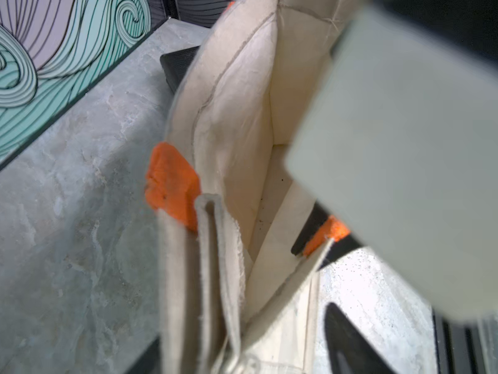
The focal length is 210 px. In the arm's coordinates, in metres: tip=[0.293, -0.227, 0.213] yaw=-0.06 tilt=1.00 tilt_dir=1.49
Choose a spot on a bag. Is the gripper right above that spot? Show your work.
Bag: pixel (256, 51)
Where the gripper would land: (256, 316)
Gap right in the image ≈ -0.002 m
Gap up in the image ≈ 0.164 m
Image right, in the arm's axes = (cos(yaw), sin(yaw)) = (cos(-0.06), sin(-0.06)) = (0.998, -0.060)
Image up, in the arm's axes = (-sin(yaw), cos(yaw)) = (0.060, 0.998)
Move = gap right * image right + gap up * image up = -0.002 * (0.998, -0.060) + 0.164 * (0.060, 0.998) = (0.008, 0.164) m
Goal = tip + move = (0.293, -0.227) + (0.008, 0.164) = (0.301, -0.063) m
Distance to move = sqrt(0.008^2 + 0.164^2) = 0.164 m
Lined up (within 0.02 m)? 0.164 >= 0.02, so no
